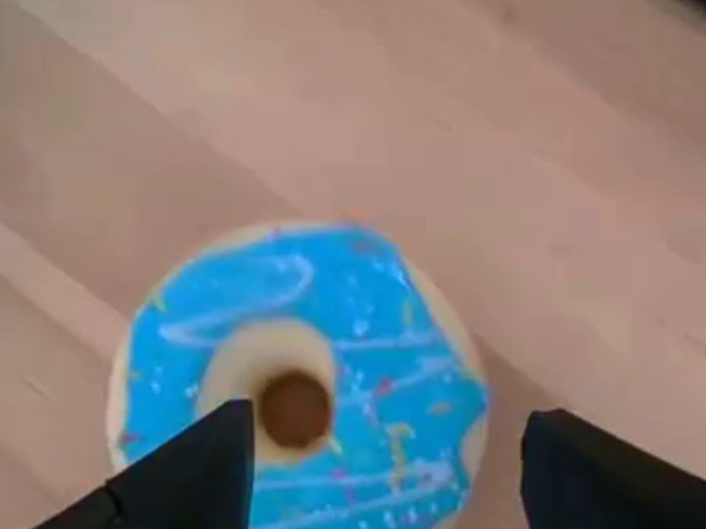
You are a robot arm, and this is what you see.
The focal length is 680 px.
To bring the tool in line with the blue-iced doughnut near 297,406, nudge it left.
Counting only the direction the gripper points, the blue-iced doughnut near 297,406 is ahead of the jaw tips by 3.5 cm.
